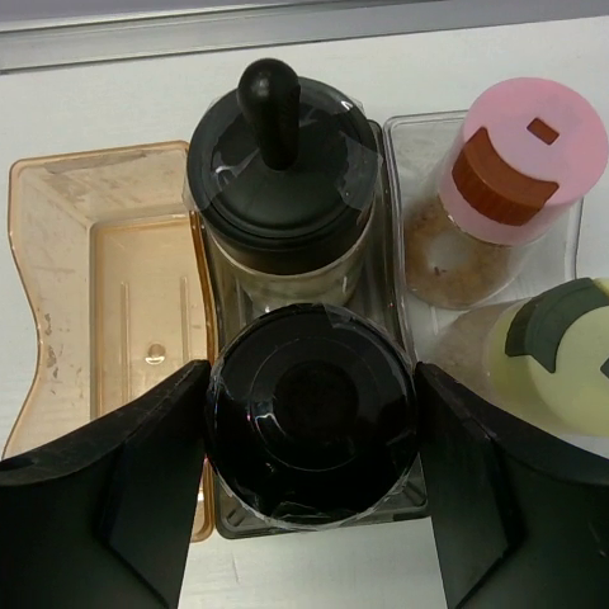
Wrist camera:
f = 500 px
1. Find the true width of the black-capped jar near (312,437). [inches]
I'd estimate 2.0 in.
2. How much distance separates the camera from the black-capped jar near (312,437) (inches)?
It's about 4.6 in away.
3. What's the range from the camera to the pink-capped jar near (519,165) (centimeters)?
I'd estimate 15.3 cm.
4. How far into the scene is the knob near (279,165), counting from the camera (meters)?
0.149 m, roughly.
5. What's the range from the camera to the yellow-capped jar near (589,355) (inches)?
I'd estimate 5.5 in.
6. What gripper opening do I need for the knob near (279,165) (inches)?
Looks like 0.6 in.
